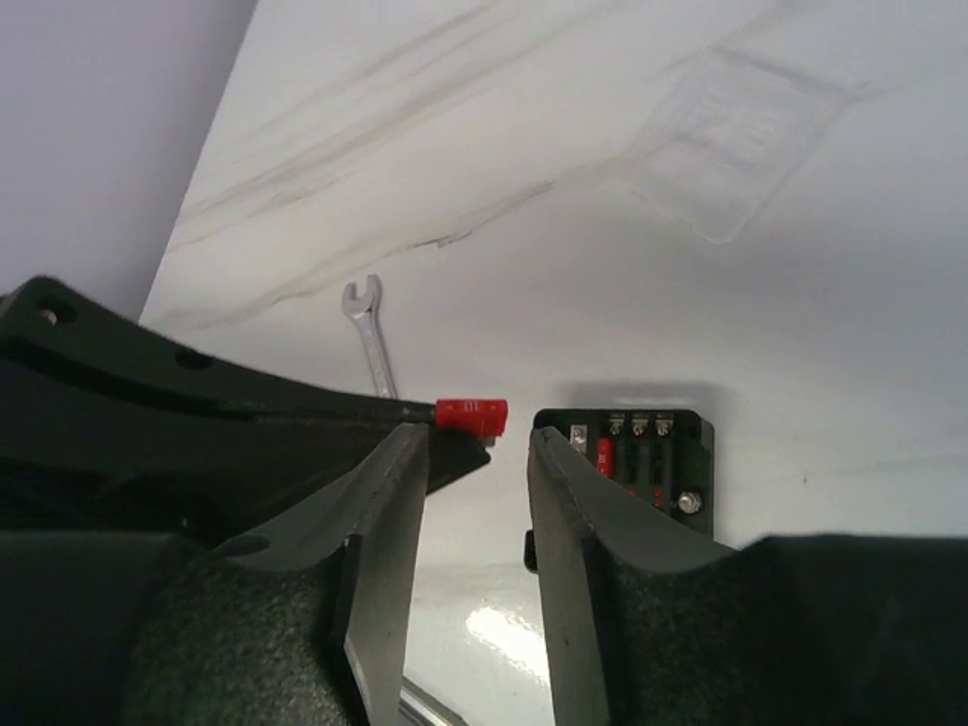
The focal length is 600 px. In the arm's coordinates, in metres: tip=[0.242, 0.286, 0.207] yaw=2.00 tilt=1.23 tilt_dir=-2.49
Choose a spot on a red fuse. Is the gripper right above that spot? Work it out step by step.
Red fuse: pixel (607, 446)
Spot straight below the gripper: (661, 489)
Error right in the image ≈ -0.023 m
Error up in the image ≈ 0.022 m
Image right, in the arm's axes = (cos(yaw), sin(yaw)) = (cos(2.00), sin(2.00)) = (-0.416, 0.909)
Image up, in the arm's axes = (-sin(yaw), cos(yaw)) = (-0.909, -0.416)
Move = error right * image right + error up * image up = -0.023 * (-0.416, 0.909) + 0.022 * (-0.909, -0.416) = (-0.010, -0.030) m
New position = tip + move = (0.242, 0.286) + (-0.010, -0.030) = (0.232, 0.256) m
Distance to move = sqrt((-0.010)^2 + (-0.030)^2) = 0.032 m
Lined up (within 0.02 m)? 0.032 >= 0.02, so no
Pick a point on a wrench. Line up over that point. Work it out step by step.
Wrench: pixel (360, 309)
Spot straight below the gripper: (661, 489)
Error right in the image ≈ -0.223 m
Error up in the image ≈ 0.146 m
Image right, in the arm's axes = (cos(yaw), sin(yaw)) = (cos(2.00), sin(2.00)) = (-0.416, 0.909)
Image up, in the arm's axes = (-sin(yaw), cos(yaw)) = (-0.909, -0.416)
Move = error right * image right + error up * image up = -0.223 * (-0.416, 0.909) + 0.146 * (-0.909, -0.416) = (-0.040, -0.263) m
New position = tip + move = (0.242, 0.286) + (-0.040, -0.263) = (0.202, 0.023) m
Distance to move = sqrt((-0.040)^2 + (-0.263)^2) = 0.266 m
Lined up before moving (within 0.02 m)? 0.266 >= 0.02, so no
